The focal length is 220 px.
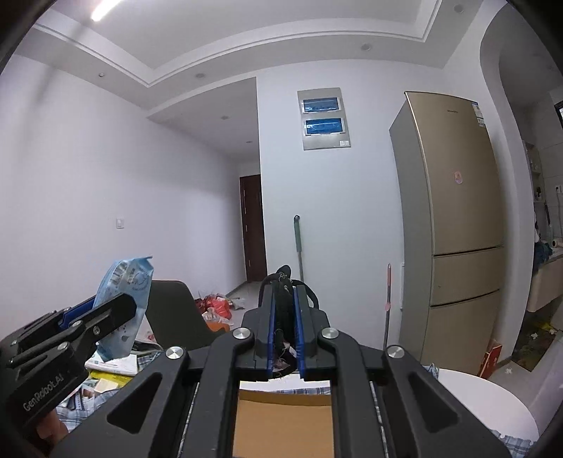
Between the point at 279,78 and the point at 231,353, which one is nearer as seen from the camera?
the point at 231,353

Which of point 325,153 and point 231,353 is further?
point 325,153

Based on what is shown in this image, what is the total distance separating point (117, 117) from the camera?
53.04 inches

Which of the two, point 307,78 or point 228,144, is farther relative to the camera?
point 228,144

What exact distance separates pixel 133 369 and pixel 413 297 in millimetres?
1373

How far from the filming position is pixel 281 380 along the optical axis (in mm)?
482

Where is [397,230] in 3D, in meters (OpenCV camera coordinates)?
(0.778, -0.029, 1.287)

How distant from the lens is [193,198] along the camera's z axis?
2.735 meters

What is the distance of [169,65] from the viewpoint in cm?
126.4

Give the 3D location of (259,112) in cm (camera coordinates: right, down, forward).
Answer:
(-16.0, -93.9, 145.9)

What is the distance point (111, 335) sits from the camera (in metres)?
0.098

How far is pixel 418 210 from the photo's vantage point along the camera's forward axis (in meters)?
0.970

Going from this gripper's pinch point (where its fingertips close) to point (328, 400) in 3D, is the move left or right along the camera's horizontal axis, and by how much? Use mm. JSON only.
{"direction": "right", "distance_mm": 103}

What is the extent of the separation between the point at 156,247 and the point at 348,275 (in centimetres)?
186.8

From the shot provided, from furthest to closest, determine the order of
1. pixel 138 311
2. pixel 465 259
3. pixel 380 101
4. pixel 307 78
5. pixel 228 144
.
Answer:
pixel 228 144
pixel 307 78
pixel 380 101
pixel 465 259
pixel 138 311

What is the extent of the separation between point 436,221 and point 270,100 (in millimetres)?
1401

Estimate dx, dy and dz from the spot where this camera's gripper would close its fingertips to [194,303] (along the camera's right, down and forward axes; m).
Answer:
(-0.444, 0.318, 0.891)

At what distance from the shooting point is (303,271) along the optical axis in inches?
56.67

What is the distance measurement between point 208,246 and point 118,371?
278.3 centimetres

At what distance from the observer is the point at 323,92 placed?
133.9 cm

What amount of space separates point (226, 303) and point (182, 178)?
1.679 m

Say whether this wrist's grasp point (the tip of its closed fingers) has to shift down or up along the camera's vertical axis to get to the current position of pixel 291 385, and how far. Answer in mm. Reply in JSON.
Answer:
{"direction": "down", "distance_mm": 348}

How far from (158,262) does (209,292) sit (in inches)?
45.19

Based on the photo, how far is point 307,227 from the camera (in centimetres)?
142.7

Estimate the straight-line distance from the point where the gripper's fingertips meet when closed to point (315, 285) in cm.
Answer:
134.8

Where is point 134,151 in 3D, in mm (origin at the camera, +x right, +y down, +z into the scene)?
(-1428, -819, 1651)

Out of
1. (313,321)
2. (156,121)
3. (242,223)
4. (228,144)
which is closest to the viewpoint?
(313,321)
